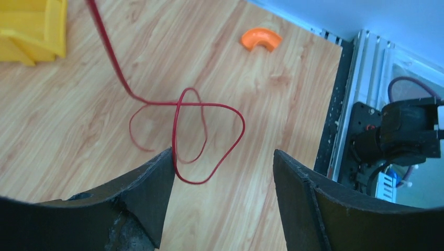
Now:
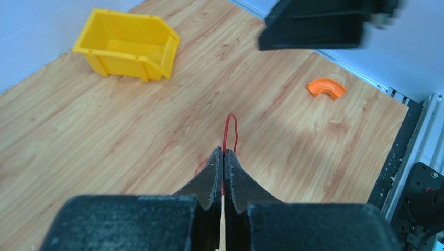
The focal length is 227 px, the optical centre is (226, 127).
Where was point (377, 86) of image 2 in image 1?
[310, 29]
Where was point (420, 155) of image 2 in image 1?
[358, 94]
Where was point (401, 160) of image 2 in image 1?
[342, 103]
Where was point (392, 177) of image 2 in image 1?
[337, 121]
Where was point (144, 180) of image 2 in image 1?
[63, 194]
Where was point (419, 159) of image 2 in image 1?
[357, 99]
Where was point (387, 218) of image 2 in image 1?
[337, 163]
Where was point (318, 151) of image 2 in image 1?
[263, 111]
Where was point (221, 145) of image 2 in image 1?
[153, 128]
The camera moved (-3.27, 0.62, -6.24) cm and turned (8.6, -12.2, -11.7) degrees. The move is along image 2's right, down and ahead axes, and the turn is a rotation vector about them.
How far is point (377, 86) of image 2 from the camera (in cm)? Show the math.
Match in image 1: (310, 29)
Lens distortion: small
Corrected for the turn = (310, 29) rotated by (-8.6, 12.2, 11.7) degrees = (381, 83)
Parallax in x = 381 − 377 = 4 px, too small to triangulate
Depth ≈ 57.1 cm
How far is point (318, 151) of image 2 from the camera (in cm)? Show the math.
Match in image 1: (263, 111)
Lens distortion: small
Corrected for the turn = (263, 111) rotated by (-8.6, 12.2, 11.7) degrees = (314, 159)
Parallax in y = 159 − 151 = 8 px, too small to triangulate
Depth ≈ 46.1 cm
